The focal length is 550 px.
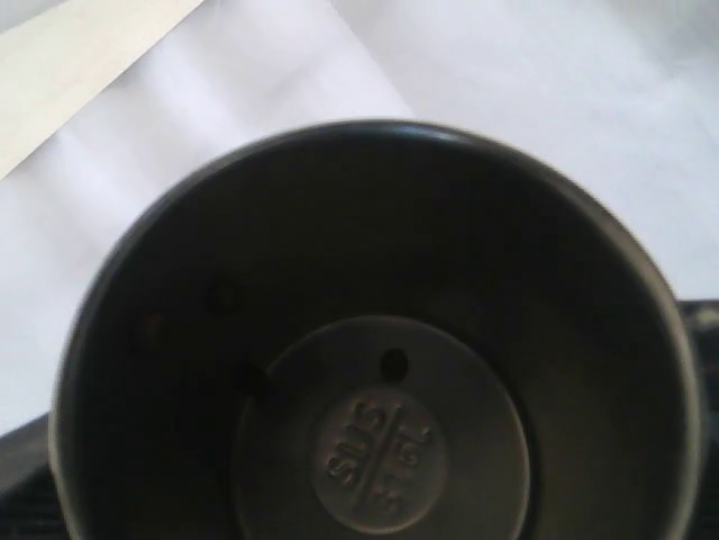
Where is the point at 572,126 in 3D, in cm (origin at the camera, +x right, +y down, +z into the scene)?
(20.3, -11.6, 52.9)

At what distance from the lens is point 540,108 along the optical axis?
0.53 metres

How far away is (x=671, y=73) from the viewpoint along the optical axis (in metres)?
0.53

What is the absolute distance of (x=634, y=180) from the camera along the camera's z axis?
52.7cm

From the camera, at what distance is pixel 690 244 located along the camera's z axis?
1.721 ft

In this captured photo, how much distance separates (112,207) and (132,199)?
20 millimetres

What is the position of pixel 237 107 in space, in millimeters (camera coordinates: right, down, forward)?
(-118, -137, 540)

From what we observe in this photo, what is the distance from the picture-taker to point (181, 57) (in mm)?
541

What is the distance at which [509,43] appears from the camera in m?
0.53

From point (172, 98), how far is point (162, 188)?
88mm

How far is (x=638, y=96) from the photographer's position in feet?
1.73

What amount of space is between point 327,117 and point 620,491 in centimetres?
49.0

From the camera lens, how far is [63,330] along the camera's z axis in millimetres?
550

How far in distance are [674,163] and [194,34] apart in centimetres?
47.3

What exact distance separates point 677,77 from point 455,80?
20.7cm

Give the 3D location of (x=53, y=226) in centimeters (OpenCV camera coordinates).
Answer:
(-30.0, -2.2, 54.9)

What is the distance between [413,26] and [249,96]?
171 millimetres

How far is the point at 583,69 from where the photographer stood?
52.9cm
